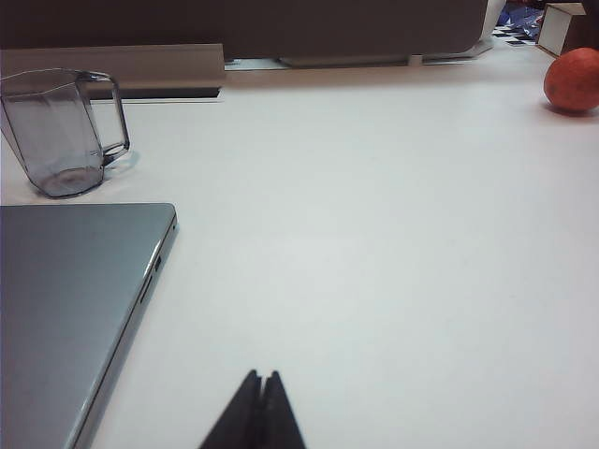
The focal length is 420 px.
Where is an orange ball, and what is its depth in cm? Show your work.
Pixel: (573, 79)
Endpoints: (570, 50), (570, 111)
Apparent span = 111 − 50 = 61 px
Actual span ≈ 7.3 cm
Distance from the camera = focal length × actual span ÷ apparent span = 420 × 7.3 ÷ 61 = 50.3 cm
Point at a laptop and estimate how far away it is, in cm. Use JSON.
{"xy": [70, 299], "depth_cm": 26.9}
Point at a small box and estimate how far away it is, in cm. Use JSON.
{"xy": [566, 26], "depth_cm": 73.0}
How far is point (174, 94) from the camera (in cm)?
64.3
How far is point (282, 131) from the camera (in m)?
0.52
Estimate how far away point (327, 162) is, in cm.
45.5
